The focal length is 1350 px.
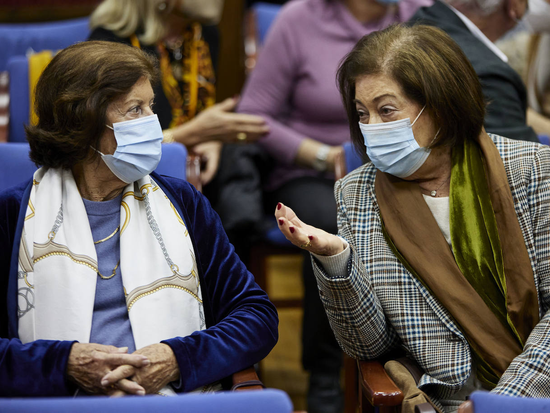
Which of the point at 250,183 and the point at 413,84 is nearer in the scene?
the point at 413,84

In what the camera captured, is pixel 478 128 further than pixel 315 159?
No

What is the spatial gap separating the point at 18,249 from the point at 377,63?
3.54 ft

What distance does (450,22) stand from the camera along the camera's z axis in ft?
15.3

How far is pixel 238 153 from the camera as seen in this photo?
596 cm

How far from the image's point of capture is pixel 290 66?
19.6ft

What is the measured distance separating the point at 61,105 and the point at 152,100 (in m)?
0.34

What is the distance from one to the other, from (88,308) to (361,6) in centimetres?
318

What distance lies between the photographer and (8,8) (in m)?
8.62

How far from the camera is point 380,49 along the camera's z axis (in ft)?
11.9

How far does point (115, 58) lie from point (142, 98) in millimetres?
152

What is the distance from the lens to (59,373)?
296 centimetres

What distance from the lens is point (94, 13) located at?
237 inches

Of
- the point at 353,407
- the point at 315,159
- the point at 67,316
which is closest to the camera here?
the point at 67,316

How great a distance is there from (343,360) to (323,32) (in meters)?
1.49

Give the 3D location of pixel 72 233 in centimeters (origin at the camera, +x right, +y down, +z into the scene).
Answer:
(-49, 7, 330)

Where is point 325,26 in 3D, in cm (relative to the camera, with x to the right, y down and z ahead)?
(22, -81, 606)

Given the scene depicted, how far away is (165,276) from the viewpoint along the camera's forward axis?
11.0 feet

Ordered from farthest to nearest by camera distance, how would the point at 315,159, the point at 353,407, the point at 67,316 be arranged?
the point at 315,159
the point at 353,407
the point at 67,316

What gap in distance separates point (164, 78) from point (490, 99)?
2071 millimetres

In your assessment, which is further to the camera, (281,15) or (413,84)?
(281,15)

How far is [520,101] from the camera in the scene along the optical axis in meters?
4.57

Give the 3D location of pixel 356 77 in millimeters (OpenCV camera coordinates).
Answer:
(223, -354, 3706)
